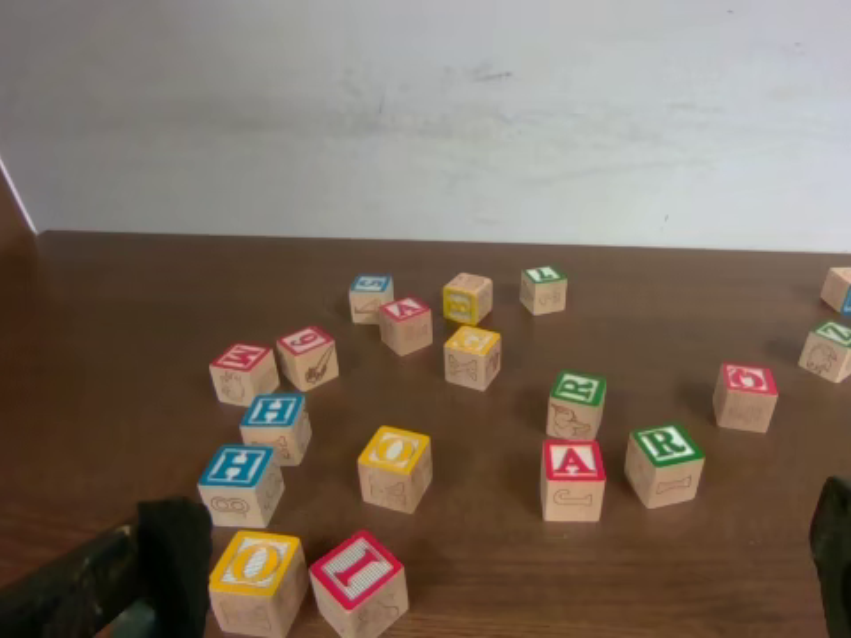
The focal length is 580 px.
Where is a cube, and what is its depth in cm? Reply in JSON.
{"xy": [663, 463], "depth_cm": 30.0}
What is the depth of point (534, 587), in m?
0.272
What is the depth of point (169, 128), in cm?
59.2
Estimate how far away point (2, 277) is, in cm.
55.1
